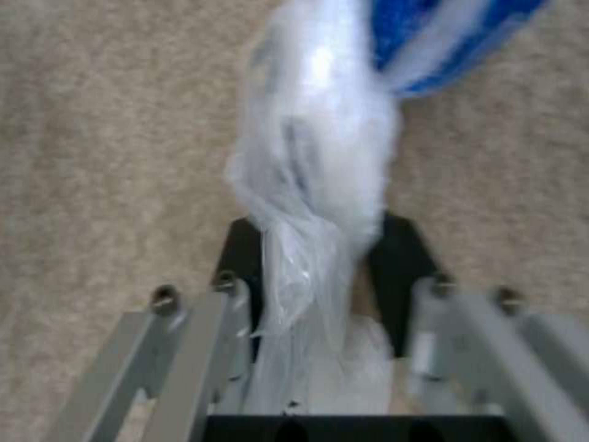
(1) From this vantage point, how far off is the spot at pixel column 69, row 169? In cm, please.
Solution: about 15.6 centimetres
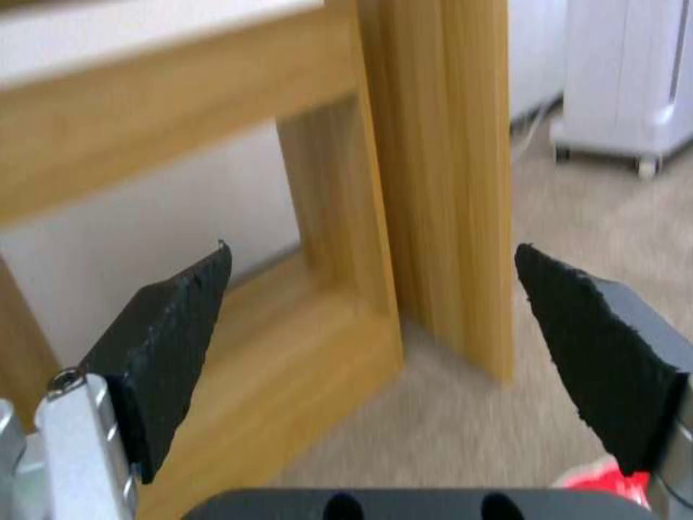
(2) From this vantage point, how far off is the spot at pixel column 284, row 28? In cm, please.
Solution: about 42.7 centimetres
